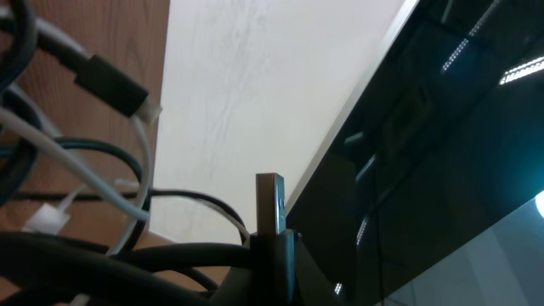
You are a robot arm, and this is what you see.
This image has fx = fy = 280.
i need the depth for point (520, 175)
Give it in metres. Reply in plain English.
Point (520, 175) has a depth from the camera of 1.246 metres.
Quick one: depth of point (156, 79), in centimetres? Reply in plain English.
Measured from the camera, point (156, 79) is 54.4 centimetres away.
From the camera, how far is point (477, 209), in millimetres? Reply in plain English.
The z-distance from the camera to point (477, 209) is 1411 millimetres.
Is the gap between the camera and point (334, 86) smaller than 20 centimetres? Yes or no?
No.
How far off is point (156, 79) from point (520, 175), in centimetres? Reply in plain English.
Measured in 3D, the distance from point (520, 175) to point (156, 79) is 154.8 centimetres.
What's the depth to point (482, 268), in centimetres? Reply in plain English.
Point (482, 268) is at a depth of 152.9 centimetres.
